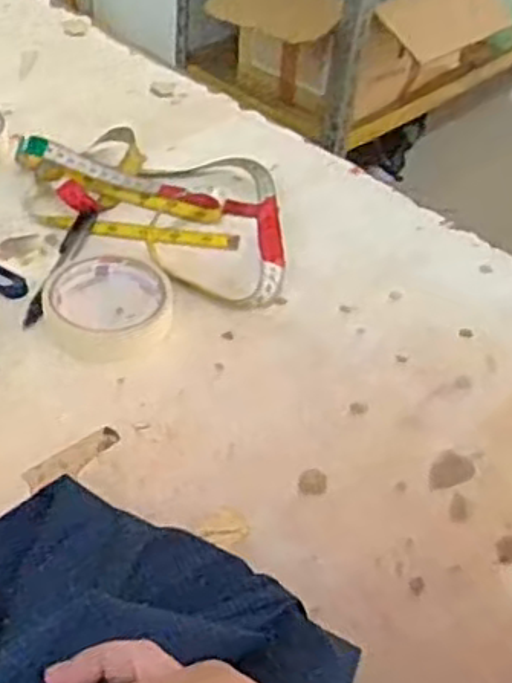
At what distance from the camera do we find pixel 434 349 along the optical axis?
0.626 m

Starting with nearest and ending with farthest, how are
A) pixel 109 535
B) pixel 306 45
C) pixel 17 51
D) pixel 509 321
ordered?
pixel 109 535 → pixel 509 321 → pixel 17 51 → pixel 306 45

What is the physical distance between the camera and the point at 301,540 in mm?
512

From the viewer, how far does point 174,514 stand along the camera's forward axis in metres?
0.516

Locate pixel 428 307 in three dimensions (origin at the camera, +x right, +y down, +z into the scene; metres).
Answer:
(0.119, -0.023, 0.655)

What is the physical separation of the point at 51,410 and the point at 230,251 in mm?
192

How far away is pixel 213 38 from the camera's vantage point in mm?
2014

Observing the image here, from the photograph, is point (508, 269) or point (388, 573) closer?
point (388, 573)

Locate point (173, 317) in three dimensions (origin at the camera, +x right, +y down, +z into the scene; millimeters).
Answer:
(-58, -17, 627)

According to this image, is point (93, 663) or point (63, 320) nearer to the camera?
point (93, 663)

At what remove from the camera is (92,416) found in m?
0.566

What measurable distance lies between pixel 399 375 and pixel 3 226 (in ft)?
1.066

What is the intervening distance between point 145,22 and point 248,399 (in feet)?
5.839

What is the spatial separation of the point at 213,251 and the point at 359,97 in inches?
47.91

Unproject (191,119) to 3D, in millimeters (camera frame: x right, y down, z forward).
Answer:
(-59, -201, 823)

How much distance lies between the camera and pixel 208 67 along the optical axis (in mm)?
2033

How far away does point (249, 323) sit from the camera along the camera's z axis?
631 millimetres

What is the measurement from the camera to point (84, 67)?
89.3 cm

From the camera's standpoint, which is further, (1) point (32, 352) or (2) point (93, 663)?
(1) point (32, 352)

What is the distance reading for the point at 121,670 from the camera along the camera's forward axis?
0.296 meters

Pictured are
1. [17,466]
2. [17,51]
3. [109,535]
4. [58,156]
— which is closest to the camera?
[109,535]

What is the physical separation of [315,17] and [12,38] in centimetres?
103.6

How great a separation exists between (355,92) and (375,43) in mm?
94
